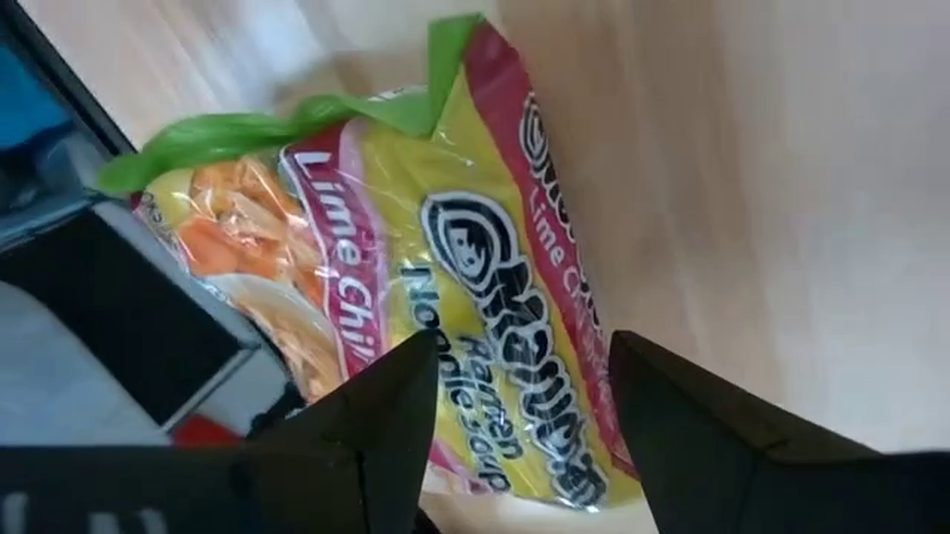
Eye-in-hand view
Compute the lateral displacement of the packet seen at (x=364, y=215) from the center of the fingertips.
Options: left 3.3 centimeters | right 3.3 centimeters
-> left 3.3 centimeters
